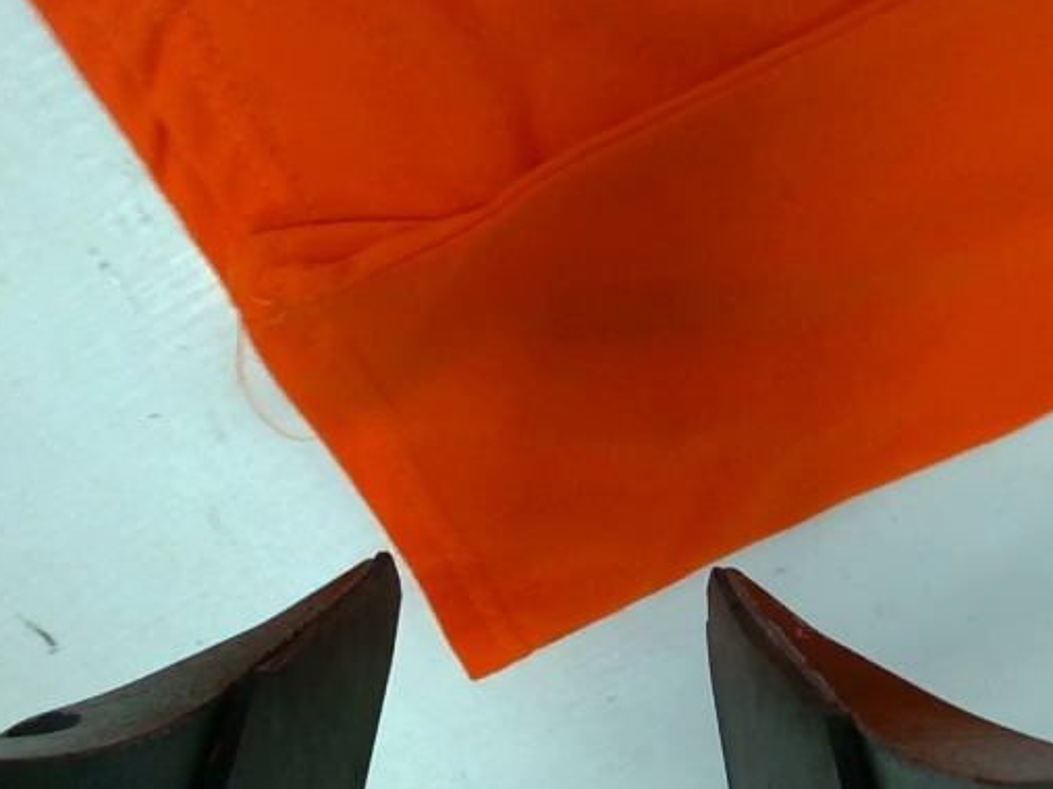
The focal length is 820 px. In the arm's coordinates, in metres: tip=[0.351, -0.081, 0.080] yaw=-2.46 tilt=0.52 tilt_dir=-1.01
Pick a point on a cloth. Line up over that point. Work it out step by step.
Cloth: at (630, 273)
Going straight down, the gripper lands at: (545, 467)
Offset right in the image ≈ 0.020 m
Offset up in the image ≈ 0.048 m
Image right, in the arm's axes = (cos(yaw), sin(yaw)) = (cos(-2.46), sin(-2.46)) = (-0.777, -0.630)
Image up, in the arm's axes = (-sin(yaw), cos(yaw)) = (0.630, -0.777)
Move = offset right × image right + offset up × image up = 0.020 × (-0.777, -0.630) + 0.048 × (0.630, -0.777) = (0.015, -0.050) m
Goal = tip + move = (0.351, -0.081) + (0.015, -0.050) = (0.366, -0.131) m
Length of the move = √(0.015² + (-0.050)²) = 0.052 m
Lined up to begin with (within 0.02 m)? 0.052 ≥ 0.02, so no
